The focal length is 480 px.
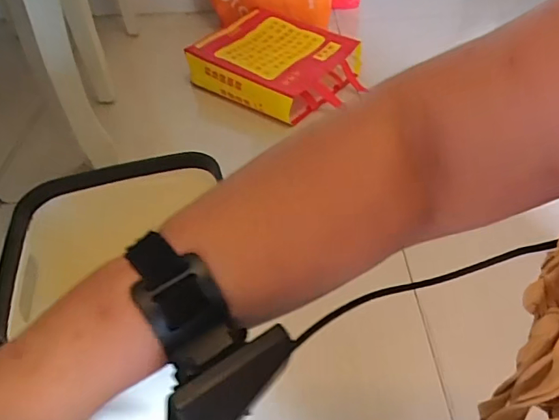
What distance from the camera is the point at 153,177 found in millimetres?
605

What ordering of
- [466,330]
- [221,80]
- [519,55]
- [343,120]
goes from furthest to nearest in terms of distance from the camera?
[221,80], [466,330], [343,120], [519,55]

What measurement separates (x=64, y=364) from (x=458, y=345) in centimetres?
50.7

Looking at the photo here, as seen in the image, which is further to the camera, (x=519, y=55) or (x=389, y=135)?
(x=389, y=135)

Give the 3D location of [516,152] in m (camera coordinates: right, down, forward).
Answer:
(0.116, -0.028, 0.227)

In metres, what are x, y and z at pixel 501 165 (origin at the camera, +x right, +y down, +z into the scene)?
(0.111, -0.022, 0.234)

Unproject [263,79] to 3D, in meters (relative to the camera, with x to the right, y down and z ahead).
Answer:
(-0.037, -0.312, 1.148)

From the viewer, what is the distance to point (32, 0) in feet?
2.681

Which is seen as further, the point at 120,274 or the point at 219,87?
the point at 219,87

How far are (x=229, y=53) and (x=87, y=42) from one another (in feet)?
1.138

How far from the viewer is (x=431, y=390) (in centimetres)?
60.1

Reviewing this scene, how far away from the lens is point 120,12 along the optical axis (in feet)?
5.681

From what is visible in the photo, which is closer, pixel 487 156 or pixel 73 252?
pixel 487 156

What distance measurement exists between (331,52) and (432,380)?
2.916 feet

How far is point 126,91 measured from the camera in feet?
5.478

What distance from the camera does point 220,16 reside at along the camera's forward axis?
5.517ft

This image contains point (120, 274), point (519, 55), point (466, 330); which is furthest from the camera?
point (466, 330)

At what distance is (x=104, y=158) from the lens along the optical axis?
42.21 inches

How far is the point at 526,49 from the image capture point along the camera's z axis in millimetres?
214

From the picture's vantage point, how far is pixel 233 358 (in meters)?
0.244

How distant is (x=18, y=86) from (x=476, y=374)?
1.598 metres

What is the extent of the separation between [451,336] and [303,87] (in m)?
0.748

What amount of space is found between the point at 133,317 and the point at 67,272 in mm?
450
